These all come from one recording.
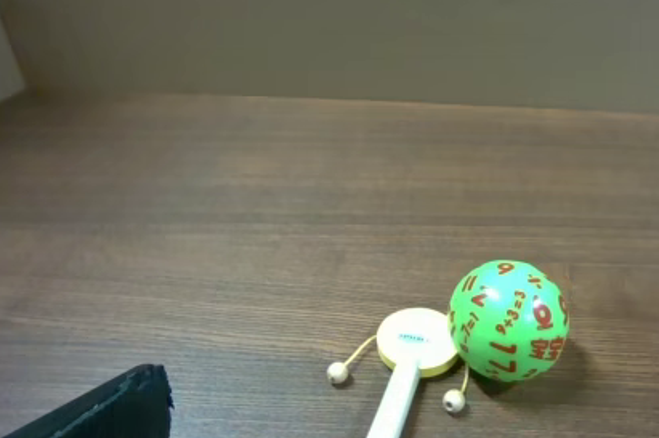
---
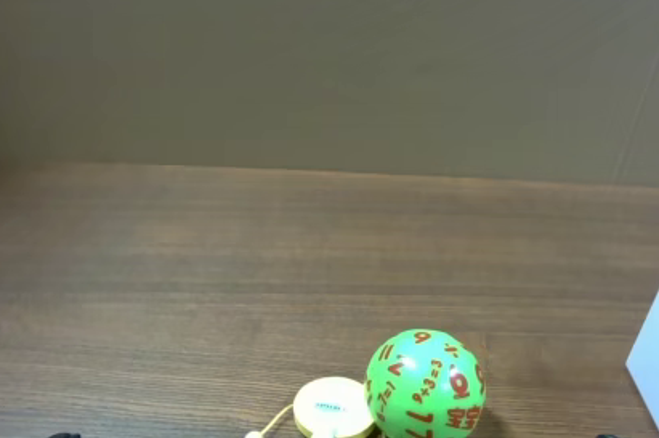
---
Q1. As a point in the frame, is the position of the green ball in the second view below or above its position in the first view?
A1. below

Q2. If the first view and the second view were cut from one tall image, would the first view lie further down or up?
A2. down

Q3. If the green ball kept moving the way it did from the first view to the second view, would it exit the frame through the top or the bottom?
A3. the bottom

